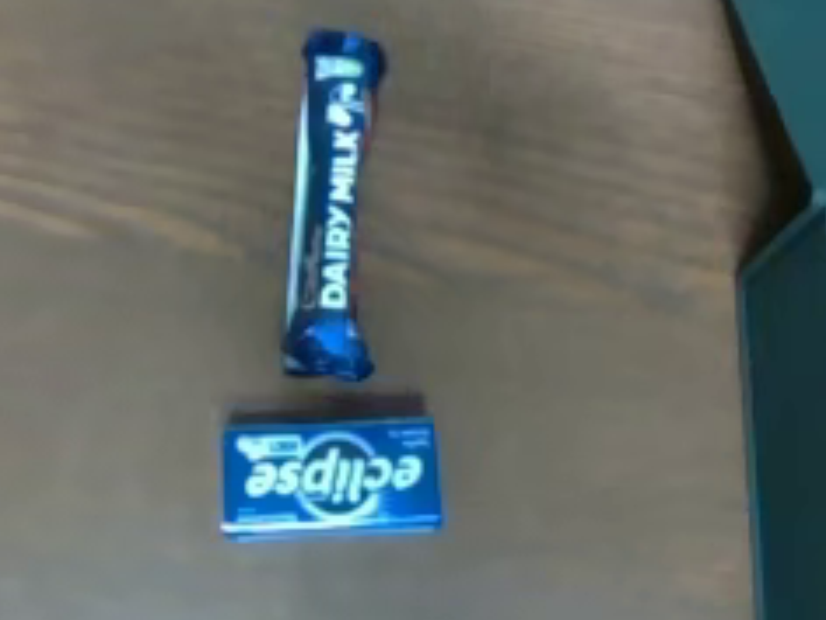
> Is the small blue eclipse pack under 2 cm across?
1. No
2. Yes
1
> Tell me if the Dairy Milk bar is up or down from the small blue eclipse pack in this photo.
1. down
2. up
2
